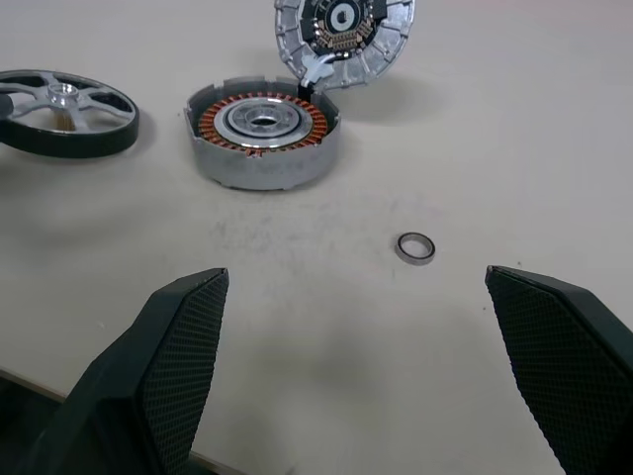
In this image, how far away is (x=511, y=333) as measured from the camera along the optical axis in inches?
3.53

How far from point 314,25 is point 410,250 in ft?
0.534

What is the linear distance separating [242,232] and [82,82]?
0.162 meters

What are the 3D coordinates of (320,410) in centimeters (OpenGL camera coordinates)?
(0.3, -6.0, -13.5)

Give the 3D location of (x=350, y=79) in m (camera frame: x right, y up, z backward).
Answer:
(0.025, 0.101, -0.248)

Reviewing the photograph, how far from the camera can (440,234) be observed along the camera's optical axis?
0.209m

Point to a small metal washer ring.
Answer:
(415, 247)

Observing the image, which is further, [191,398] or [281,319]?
[281,319]

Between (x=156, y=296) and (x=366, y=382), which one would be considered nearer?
(x=156, y=296)

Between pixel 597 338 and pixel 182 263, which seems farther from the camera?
pixel 182 263

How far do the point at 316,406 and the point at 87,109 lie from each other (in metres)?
0.220

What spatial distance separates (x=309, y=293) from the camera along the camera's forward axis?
17.6 centimetres

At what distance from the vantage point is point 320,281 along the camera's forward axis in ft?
0.595

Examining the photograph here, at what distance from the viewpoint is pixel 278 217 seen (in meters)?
0.209

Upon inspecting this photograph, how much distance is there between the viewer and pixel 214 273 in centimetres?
9.6

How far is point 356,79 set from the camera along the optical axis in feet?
0.807

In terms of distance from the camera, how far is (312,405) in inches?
5.34
